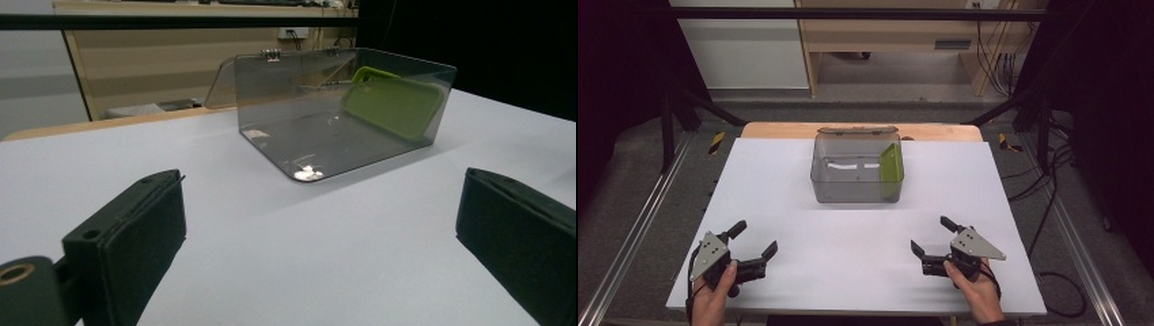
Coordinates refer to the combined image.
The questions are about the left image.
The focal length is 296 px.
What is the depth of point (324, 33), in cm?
161.7
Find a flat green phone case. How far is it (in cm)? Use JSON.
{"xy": [393, 104], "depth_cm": 31.0}
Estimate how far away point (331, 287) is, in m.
0.191
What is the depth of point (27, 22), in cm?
78.9
